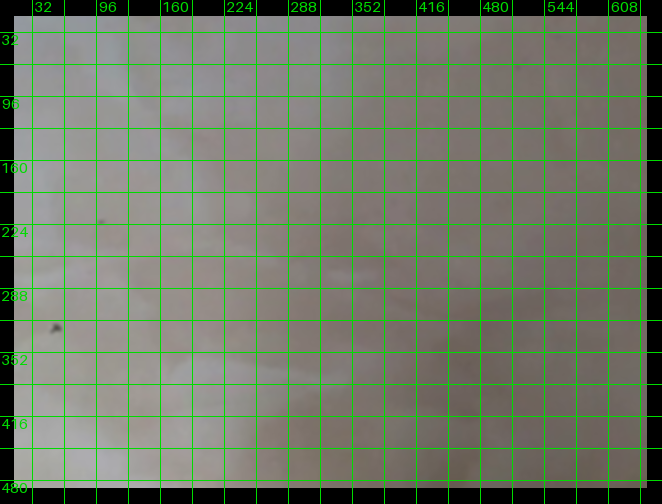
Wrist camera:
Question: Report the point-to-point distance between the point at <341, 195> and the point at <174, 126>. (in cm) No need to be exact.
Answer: About 2 cm

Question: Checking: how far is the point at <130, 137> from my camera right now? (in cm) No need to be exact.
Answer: About 11 cm

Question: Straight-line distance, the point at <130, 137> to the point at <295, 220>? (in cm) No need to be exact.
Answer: About 2 cm

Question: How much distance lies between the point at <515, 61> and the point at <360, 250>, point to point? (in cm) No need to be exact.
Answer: About 3 cm

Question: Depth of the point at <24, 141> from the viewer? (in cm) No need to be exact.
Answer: About 12 cm

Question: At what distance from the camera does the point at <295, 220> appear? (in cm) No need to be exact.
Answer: About 11 cm

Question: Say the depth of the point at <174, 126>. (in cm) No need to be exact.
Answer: About 11 cm

